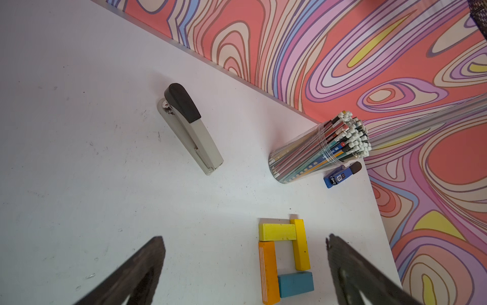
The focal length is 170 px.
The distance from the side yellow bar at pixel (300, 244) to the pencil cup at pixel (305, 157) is 17.2cm.
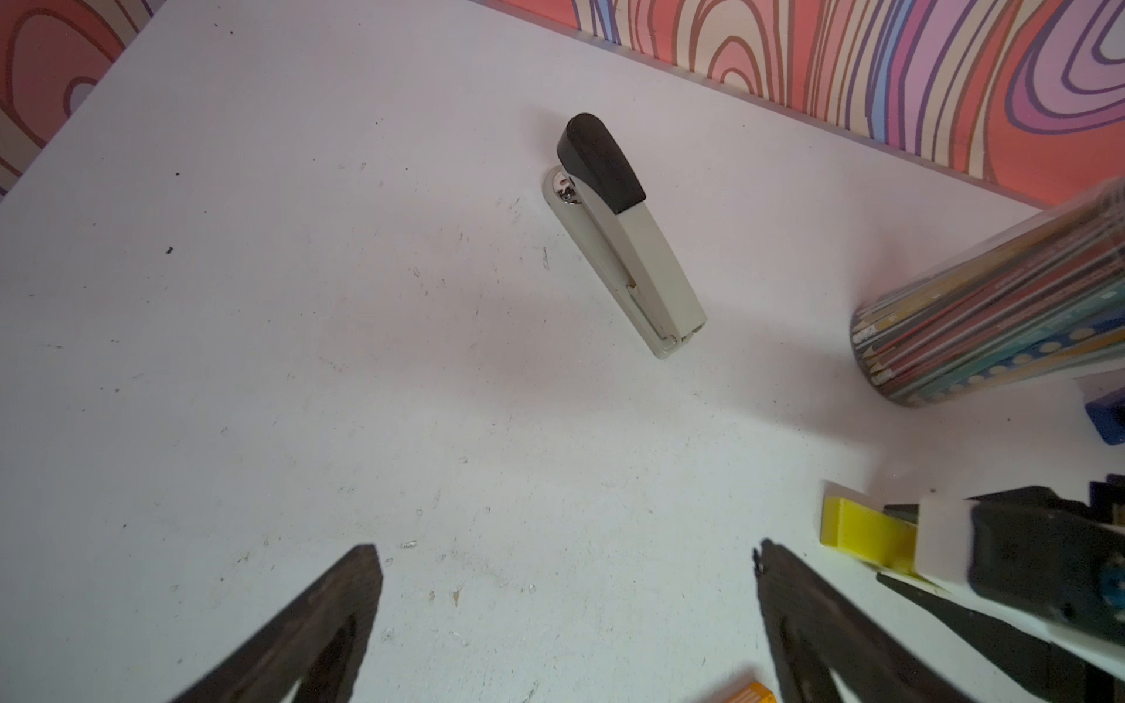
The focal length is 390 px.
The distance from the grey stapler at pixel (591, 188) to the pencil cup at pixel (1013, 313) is 23.7cm.
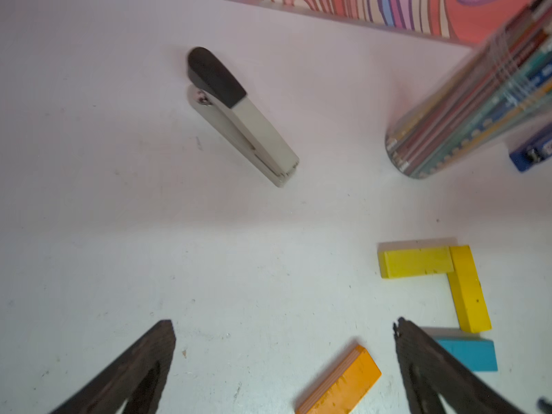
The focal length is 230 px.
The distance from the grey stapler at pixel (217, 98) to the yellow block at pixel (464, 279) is 32.9cm.
